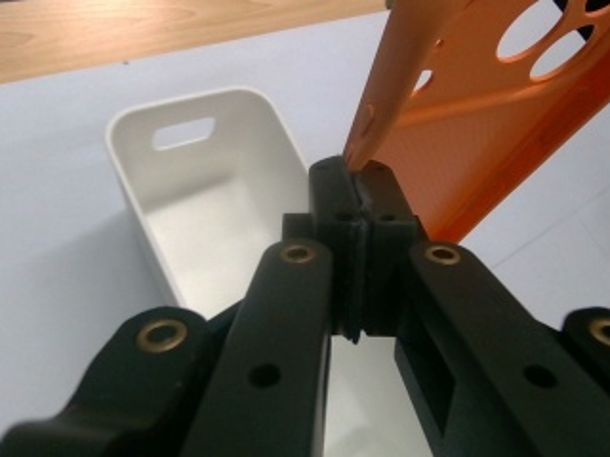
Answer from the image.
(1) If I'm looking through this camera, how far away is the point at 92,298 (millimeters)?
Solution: 266
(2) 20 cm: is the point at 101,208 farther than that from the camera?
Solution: yep
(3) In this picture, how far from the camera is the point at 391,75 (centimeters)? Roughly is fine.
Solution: 9
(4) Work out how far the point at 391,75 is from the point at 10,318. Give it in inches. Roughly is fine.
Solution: 10
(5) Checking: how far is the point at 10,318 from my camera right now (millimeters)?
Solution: 249
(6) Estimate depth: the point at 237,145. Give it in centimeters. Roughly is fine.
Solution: 29
